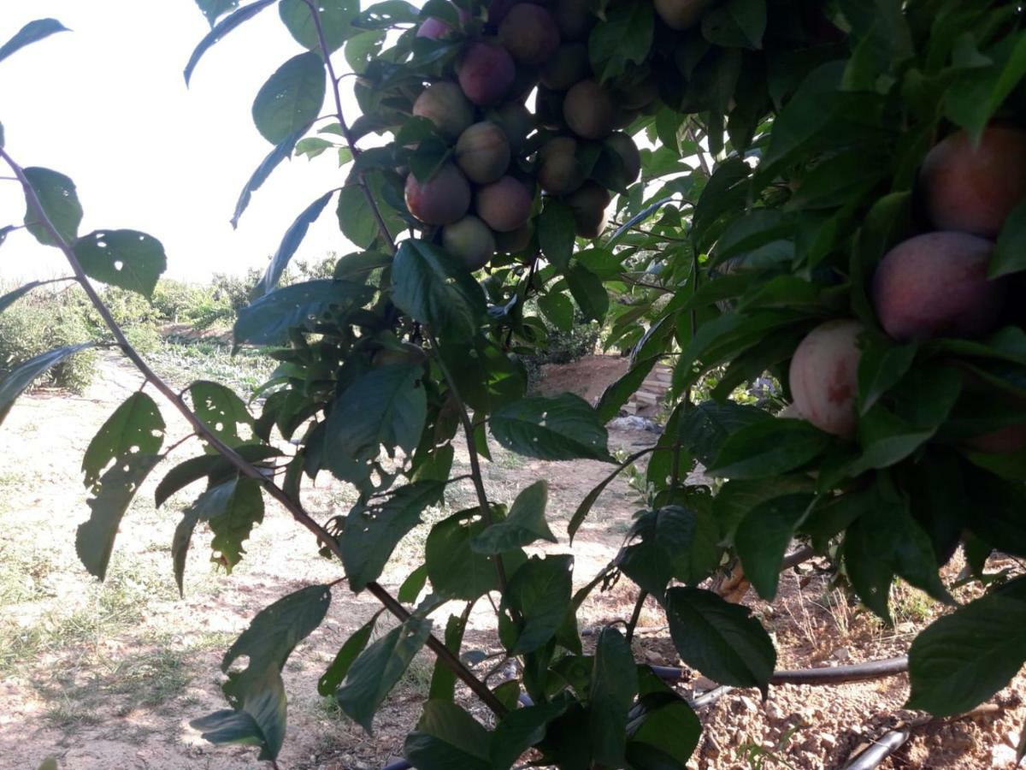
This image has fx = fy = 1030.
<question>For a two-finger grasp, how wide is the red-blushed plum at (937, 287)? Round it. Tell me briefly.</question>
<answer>Probably around 0.05 m.</answer>
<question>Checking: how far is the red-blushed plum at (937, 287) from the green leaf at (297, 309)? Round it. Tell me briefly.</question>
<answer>roughly 0.35 m</answer>
